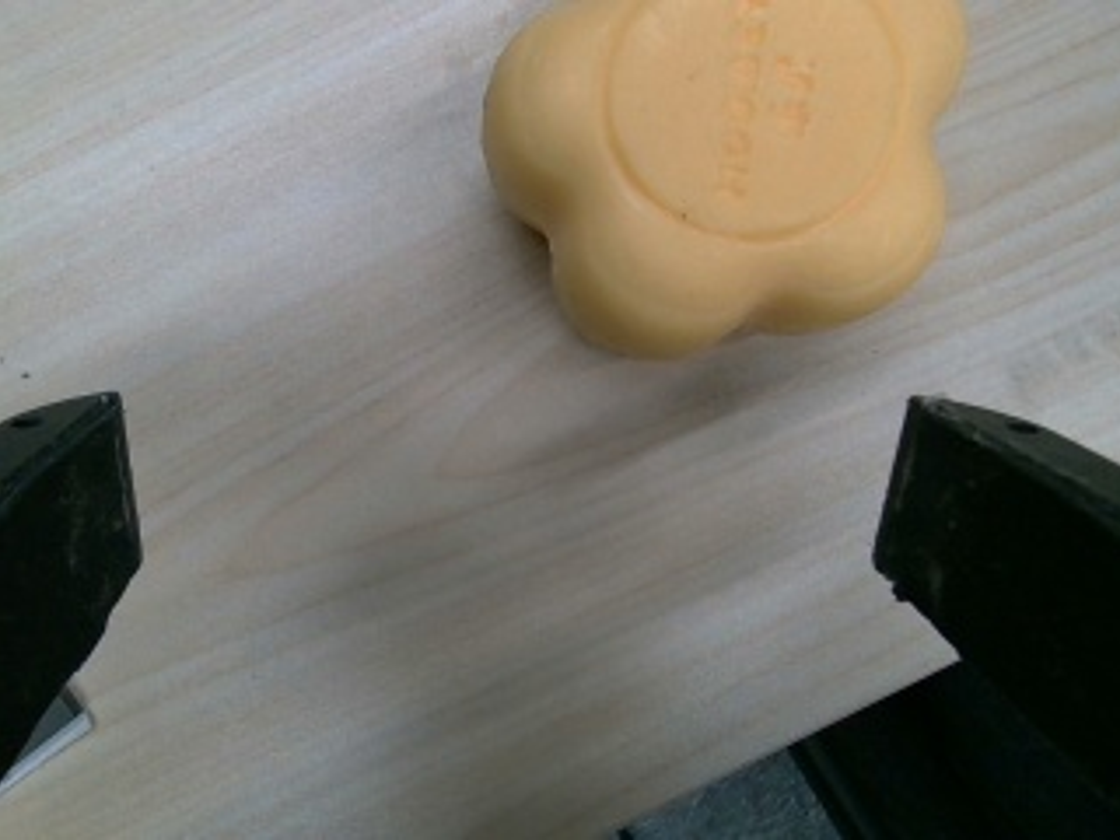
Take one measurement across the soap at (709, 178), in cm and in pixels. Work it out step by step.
True size ≈ 5.9 cm
Endpoints: (491, 178), (939, 178)
Apparent size = 939 - 491 = 448 px
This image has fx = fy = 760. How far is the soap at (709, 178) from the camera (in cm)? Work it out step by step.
Distance = focal length · true size / apparent size = 760 · 5.9 / 448 = 10.0 cm
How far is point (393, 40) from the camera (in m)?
0.133
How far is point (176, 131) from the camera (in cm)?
13.4
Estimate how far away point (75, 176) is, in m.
0.134
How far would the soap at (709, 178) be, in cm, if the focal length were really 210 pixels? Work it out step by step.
Distance = focal length · true size / apparent size = 210 · 5.9 / 448 = 2.8 cm
